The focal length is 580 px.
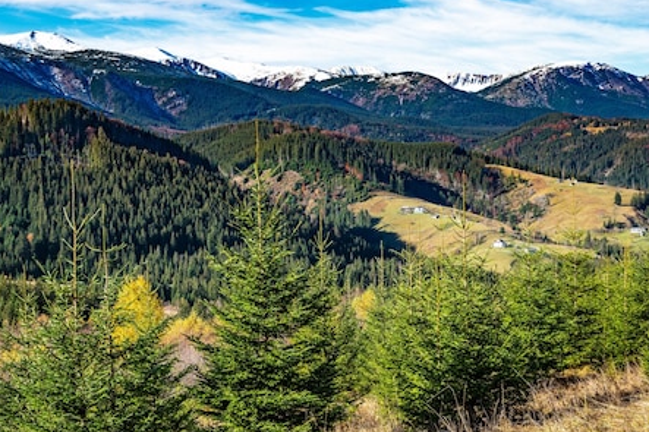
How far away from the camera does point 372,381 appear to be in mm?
26943

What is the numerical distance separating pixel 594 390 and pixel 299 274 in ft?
33.4

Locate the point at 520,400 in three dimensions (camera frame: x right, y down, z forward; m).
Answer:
(5.53, 5.23, 16.73)

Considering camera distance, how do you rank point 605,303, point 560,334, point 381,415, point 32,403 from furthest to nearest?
point 605,303
point 560,334
point 381,415
point 32,403

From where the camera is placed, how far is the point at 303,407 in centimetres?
1410

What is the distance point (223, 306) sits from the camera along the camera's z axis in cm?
1516

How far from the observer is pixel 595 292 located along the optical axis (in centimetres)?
2954

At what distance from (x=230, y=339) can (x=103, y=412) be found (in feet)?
11.2

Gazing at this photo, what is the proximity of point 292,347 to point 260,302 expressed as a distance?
4.64ft

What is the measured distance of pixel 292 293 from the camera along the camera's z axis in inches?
589

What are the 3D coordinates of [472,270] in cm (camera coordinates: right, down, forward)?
(455, 169, 1831)

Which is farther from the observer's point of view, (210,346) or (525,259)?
(525,259)

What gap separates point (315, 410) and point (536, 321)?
1314 cm

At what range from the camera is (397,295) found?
24.7 m

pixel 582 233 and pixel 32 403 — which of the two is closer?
pixel 32 403

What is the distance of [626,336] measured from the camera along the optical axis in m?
26.3

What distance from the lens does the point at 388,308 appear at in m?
28.0

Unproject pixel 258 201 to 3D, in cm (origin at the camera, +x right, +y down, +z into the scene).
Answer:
(-183, -39, 1601)

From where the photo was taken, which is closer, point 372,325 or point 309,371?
point 309,371

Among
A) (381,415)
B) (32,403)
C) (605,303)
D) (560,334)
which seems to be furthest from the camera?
(605,303)

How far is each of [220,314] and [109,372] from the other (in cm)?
303

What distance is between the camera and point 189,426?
13.6 m

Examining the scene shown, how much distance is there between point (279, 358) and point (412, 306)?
6007 millimetres
